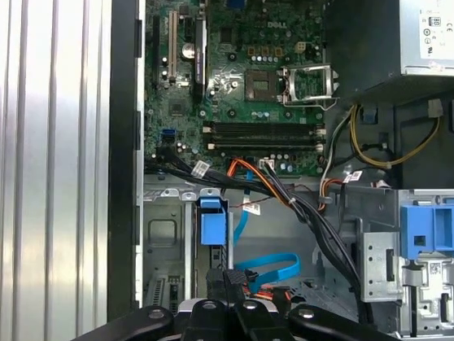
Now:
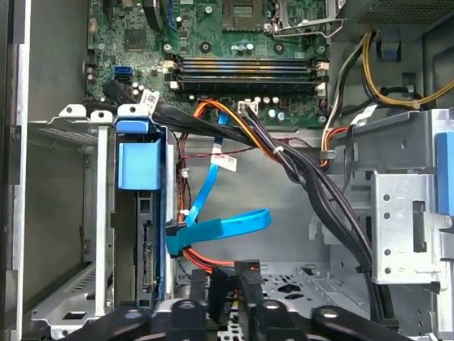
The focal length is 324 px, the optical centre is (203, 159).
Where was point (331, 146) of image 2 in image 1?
[327, 192]
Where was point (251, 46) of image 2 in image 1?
[267, 114]
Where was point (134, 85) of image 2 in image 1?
[178, 144]
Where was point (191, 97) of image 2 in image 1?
[223, 154]
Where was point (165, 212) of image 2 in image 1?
[227, 257]
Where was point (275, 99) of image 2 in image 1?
[285, 156]
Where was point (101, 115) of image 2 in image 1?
[188, 195]
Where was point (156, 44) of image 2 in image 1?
[193, 110]
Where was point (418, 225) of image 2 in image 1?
[389, 264]
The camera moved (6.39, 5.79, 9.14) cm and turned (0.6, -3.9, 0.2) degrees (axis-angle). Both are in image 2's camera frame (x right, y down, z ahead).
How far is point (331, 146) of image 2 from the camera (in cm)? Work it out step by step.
Same point in image 1: (327, 192)
Lens distortion: small
With the camera's turn undone = (327, 192) rotated by (-0.6, 3.9, -0.2) degrees = (353, 196)
Parallax in y = 196 - 146 = 50 px
Pixels from centre = 196 - 159 = 37 px
Depth = (focal length × move down - pixels from centre × move ahead) / parallax = (324 × 5.79 - 37 × 9.14) / 50 = (1875.96 - 338.18) / 50 = 1537.78 / 50 = 30.8 cm
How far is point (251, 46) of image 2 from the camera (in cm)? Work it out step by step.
Same point in image 1: (267, 114)
Lens distortion: small
With the camera's turn undone = (267, 114) rotated by (-0.6, 3.9, -0.2) degrees = (290, 116)
Parallax in y = 116 - 46 = 70 px
Pixels from centre = 116 - 159 = -43 px
Depth = (focal length × move down - pixels from centre × move ahead) / parallax = (324 × 5.79 - (-43) × 9.14) / 70 = (1875.96 - (-393.02)) / 70 = 2268.98 / 70 = 32.4 cm
